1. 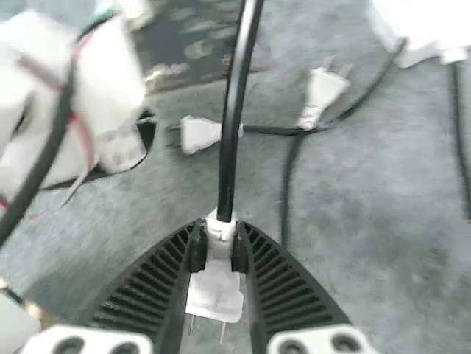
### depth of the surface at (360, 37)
approximately 22.3 centimeters

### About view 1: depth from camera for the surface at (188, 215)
approximately 21.7 centimeters

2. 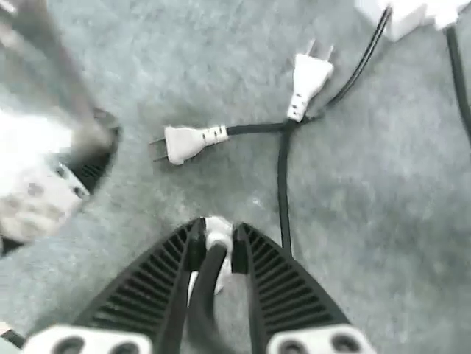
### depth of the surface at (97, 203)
approximately 21.5 centimeters

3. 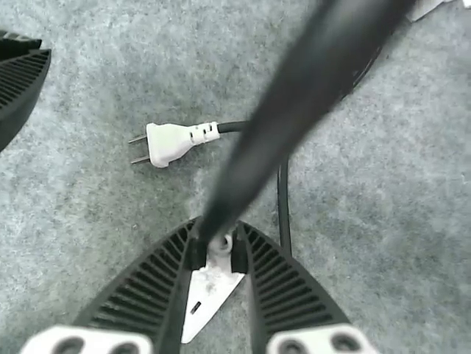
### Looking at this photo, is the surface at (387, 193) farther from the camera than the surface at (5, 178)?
no

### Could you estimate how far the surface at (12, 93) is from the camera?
approximately 11.6 centimeters

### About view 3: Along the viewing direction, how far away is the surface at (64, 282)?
approximately 18.2 centimeters

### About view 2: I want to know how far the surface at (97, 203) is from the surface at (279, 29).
approximately 16.2 centimeters

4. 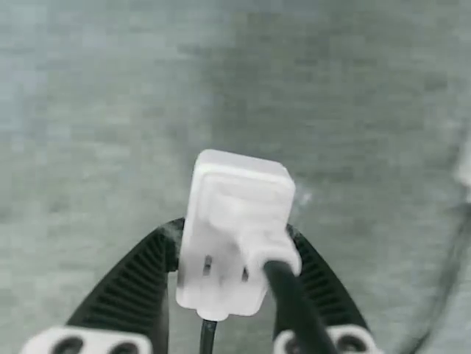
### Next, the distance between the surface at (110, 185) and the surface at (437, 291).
approximately 17.5 centimeters

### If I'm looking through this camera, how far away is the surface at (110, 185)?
approximately 15.7 centimeters

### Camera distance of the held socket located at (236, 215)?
approximately 10.1 centimeters

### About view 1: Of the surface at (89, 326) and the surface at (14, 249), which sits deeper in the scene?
the surface at (14, 249)

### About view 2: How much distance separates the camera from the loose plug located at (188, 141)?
approximately 20.2 centimeters

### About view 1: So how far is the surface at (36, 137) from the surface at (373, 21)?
approximately 21.3 centimeters

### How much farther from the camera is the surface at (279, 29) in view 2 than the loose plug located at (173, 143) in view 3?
4.1 centimeters

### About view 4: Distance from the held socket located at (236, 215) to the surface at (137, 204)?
approximately 7.7 centimeters

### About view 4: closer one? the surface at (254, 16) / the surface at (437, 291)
the surface at (254, 16)

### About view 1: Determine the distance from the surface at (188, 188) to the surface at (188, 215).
approximately 1.7 centimeters

